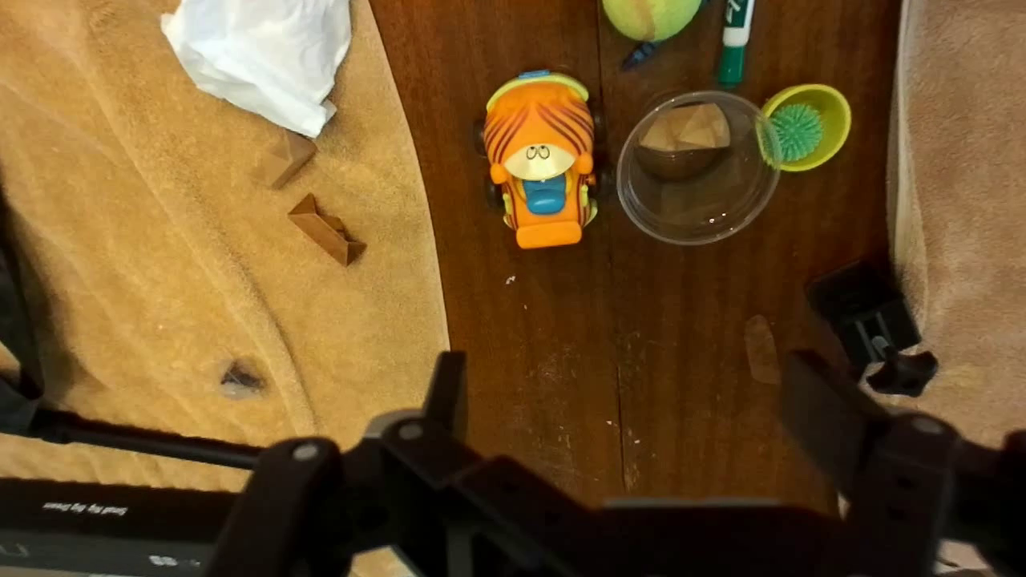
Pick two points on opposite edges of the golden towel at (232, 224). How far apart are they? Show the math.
Actual span ≈ 37.0 cm
Edges: (13, 224), (432, 224)
Span in the image = 432 - 13 = 419 px
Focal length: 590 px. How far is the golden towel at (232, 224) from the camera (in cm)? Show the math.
Depth = focal length × actual span / span in the image = 590 × 37.0 / 419 = 52.1 cm
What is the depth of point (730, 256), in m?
0.494
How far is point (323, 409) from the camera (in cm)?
63.1
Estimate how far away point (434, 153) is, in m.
0.472
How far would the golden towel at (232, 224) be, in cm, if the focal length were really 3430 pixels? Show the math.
Depth = focal length × actual span / span in the image = 3430 × 37.0 / 419 = 302.9 cm
